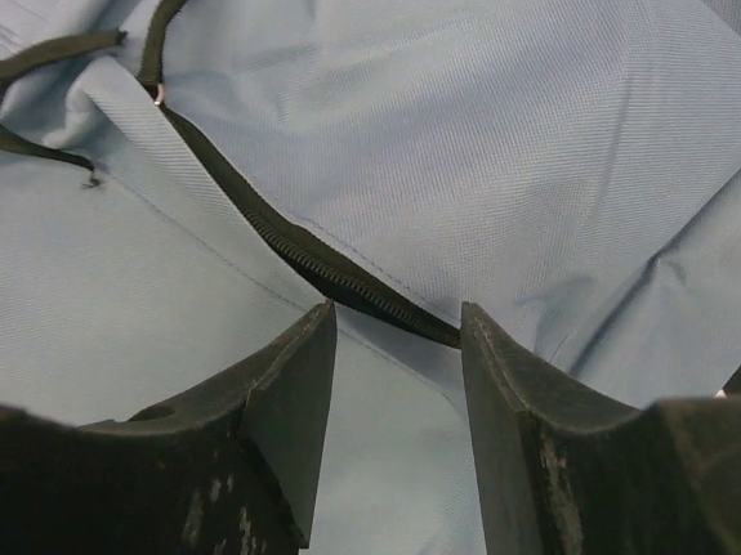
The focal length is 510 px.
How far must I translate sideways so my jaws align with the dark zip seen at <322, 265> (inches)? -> 0.9 in to the left.
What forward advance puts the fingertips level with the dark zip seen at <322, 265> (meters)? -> Approx. 0.013 m.
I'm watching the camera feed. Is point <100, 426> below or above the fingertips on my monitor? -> In the photo, point <100, 426> is below the fingertips.
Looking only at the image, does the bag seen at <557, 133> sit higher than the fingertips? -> Yes.
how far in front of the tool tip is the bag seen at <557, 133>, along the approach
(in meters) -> The bag seen at <557, 133> is 0.055 m ahead.
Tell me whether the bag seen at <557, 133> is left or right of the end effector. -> Right!
